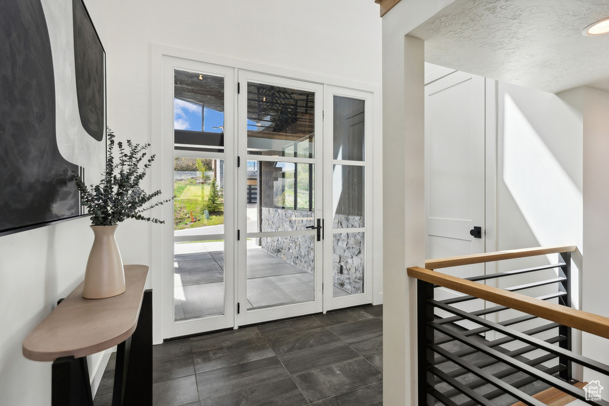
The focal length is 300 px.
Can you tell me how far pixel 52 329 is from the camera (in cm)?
89

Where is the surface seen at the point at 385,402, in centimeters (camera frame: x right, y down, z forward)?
(41, 102, 154)

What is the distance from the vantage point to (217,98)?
2756 millimetres

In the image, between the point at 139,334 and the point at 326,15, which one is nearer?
the point at 139,334

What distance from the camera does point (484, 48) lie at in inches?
58.3

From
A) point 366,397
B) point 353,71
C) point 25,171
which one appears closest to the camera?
point 25,171

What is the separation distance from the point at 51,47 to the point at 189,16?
188 cm

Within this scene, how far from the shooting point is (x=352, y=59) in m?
3.29

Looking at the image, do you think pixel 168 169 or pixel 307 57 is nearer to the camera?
pixel 168 169

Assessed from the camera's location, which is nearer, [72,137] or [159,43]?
[72,137]

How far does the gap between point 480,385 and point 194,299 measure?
2.22m

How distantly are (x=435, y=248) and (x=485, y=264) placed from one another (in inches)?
22.1

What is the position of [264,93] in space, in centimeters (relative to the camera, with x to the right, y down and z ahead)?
(-39, -106, 293)

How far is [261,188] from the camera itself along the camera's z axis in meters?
2.92

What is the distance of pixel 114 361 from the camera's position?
2.29 metres

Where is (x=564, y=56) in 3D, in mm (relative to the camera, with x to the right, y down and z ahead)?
(1340, -756, 1562)

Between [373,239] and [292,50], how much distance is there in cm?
216

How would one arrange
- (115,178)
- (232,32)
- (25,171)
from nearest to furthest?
(25,171), (115,178), (232,32)

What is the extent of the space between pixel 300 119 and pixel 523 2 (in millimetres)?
2147

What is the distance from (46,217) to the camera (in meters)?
1.02

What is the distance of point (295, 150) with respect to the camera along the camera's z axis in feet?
10.1

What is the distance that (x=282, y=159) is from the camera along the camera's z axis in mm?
3006

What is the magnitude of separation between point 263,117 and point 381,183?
1.51m
